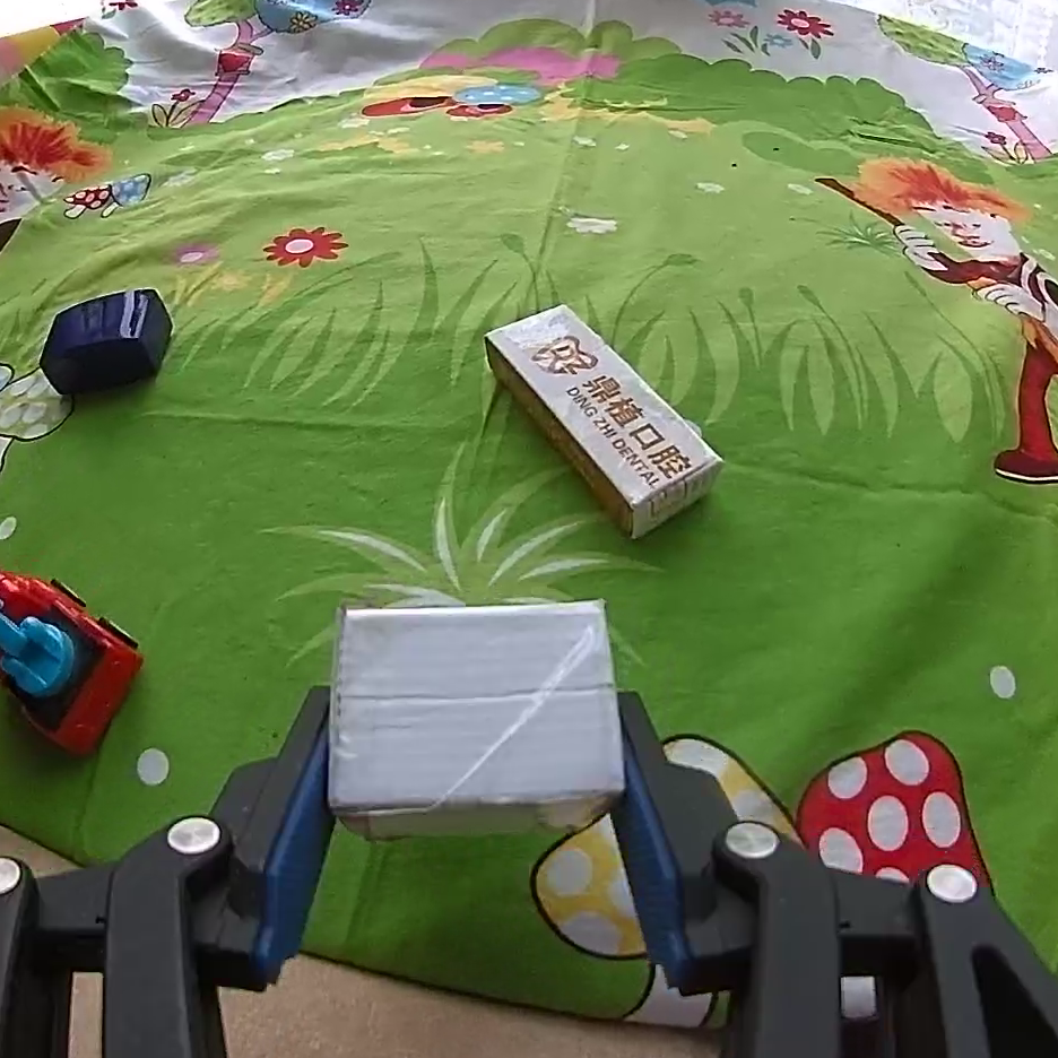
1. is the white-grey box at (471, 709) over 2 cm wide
yes
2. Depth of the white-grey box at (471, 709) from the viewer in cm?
10 cm, roughly.
